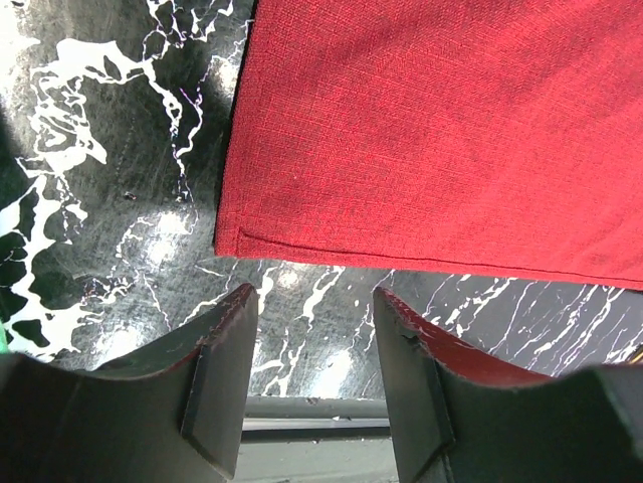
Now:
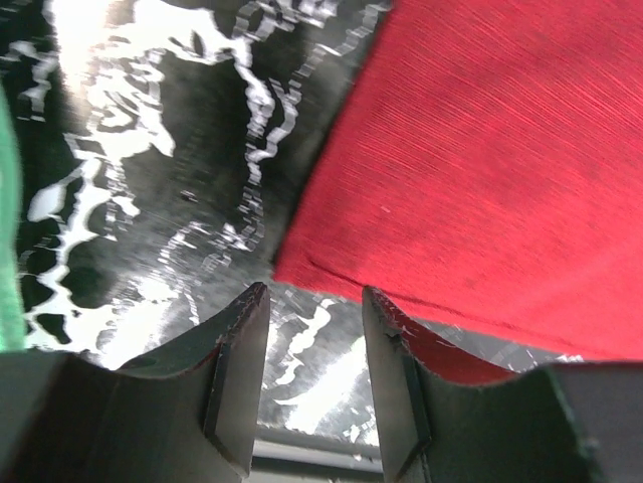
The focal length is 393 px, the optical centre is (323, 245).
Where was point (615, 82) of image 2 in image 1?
[449, 42]
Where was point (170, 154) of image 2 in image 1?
[106, 162]
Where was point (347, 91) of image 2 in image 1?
[236, 86]
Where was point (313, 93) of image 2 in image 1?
[214, 93]
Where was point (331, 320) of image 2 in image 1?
[274, 284]
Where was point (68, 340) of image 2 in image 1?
[47, 343]
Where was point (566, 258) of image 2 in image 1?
[462, 192]
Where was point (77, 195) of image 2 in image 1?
[34, 209]
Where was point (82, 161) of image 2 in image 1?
[34, 179]
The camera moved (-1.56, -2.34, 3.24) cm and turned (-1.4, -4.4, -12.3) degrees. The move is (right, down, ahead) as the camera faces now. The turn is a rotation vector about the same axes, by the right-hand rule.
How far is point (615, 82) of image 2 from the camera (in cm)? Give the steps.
Match in image 1: (449, 42)
Lens distortion: small
With the camera's turn undone = (449, 42) rotated by (1.4, 4.4, 12.3) degrees = (529, 59)
Disparity in x = 529 − 615 = -86 px
Pixels from centre = 529 − 323 = 206 px
Depth = (focal length × move right − pixels from centre × move ahead) ÷ disparity = (393 × (-1.56) − 206 × 3.24) ÷ (-86) = (-613.08 − 667.44) ÷ (-86) = -1280.52 ÷ (-86) = 14.9 cm
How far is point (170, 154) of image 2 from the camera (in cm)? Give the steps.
Match in image 1: (106, 162)
Lens distortion: small
With the camera's turn undone = (106, 162) rotated by (1.4, 4.4, 12.3) degrees = (165, 115)
Disparity in y = 115 − 154 = -39 px
Pixels from centre = 115 − 245 = -130 px
Depth = (focal length × move down − pixels from centre × move ahead) ÷ disparity = (393 × (-2.34) − (-130) × 3.24) ÷ (-39) = (-919.62 − (-421.2)) ÷ (-39) = -498.42 ÷ (-39) = 12.8 cm
